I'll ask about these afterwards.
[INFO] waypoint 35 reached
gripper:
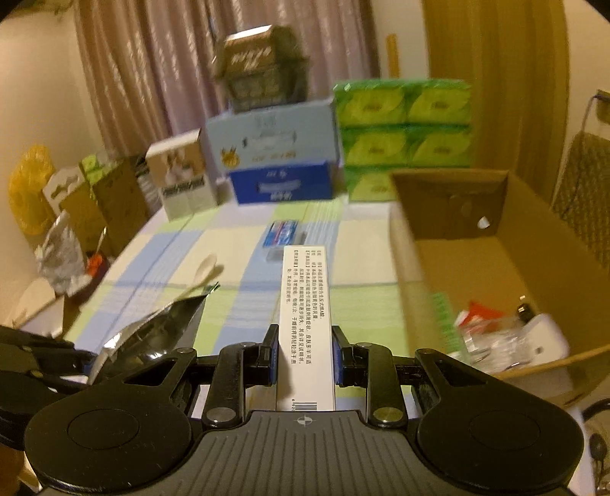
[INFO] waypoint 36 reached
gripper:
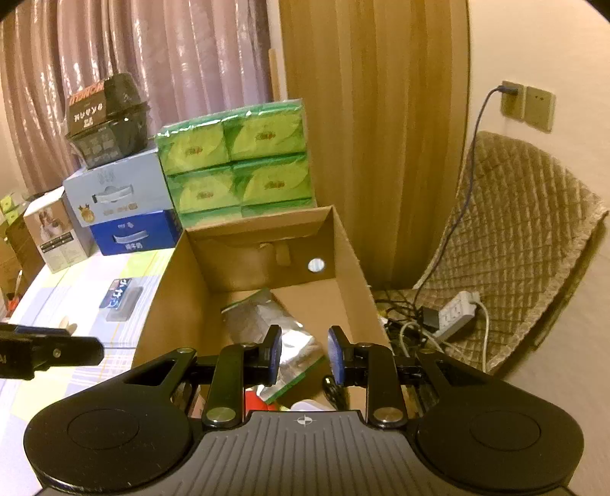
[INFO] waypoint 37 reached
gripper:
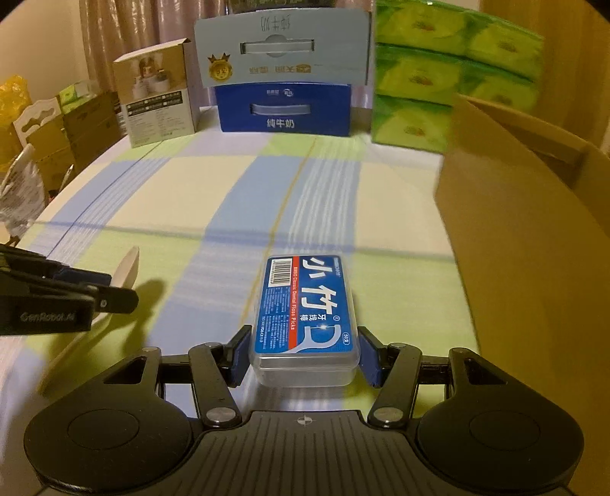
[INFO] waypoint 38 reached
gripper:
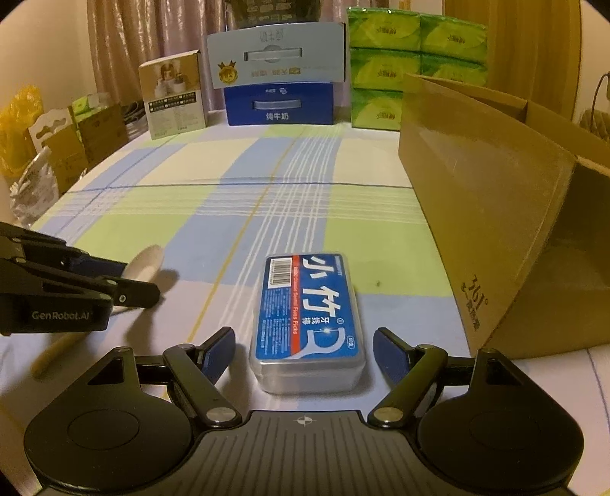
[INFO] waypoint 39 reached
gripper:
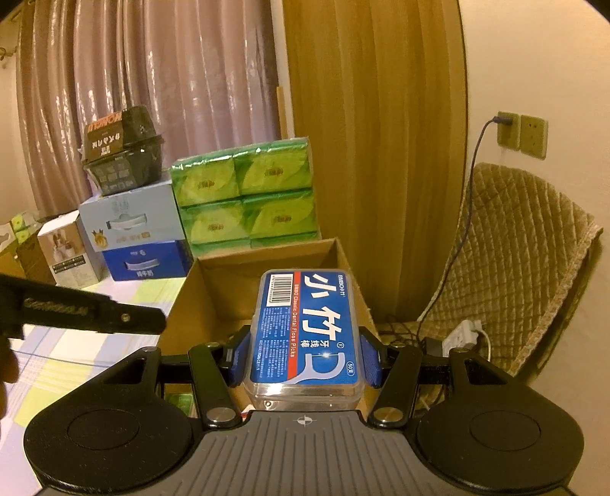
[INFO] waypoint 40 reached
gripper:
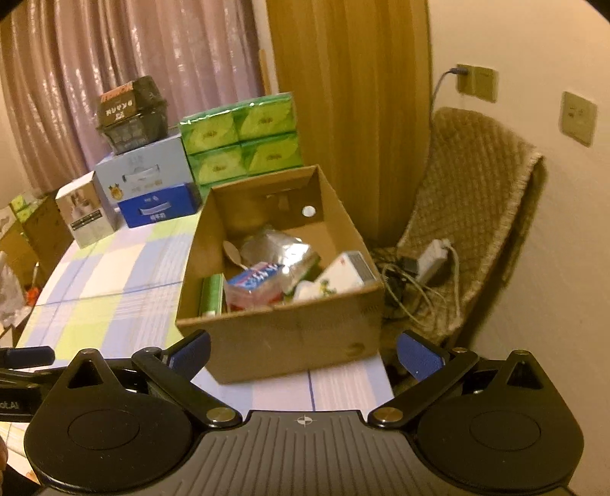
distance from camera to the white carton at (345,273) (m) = 0.281
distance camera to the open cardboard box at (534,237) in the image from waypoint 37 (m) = 0.115
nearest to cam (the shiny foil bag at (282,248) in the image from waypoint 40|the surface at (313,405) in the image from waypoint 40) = surface at (313,405) in the image from waypoint 40
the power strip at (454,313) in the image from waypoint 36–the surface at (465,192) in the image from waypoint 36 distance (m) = 0.310
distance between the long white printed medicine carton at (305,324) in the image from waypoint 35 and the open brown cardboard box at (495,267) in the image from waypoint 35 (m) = 0.395
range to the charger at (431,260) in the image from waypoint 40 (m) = 0.765
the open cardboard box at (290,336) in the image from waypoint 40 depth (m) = 0.289
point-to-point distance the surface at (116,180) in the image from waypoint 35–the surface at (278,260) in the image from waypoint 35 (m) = 1.146
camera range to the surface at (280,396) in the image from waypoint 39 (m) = 0.097
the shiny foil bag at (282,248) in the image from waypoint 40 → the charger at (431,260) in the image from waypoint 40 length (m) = 0.511
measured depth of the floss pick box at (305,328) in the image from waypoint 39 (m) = 0.117
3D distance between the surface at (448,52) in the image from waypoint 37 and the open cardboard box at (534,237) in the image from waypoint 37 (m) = 0.328
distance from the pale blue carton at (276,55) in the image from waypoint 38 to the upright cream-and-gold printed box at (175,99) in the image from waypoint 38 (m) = 0.232
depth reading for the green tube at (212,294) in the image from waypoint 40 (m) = 0.354
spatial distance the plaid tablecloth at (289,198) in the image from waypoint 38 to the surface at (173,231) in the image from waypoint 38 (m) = 0.126
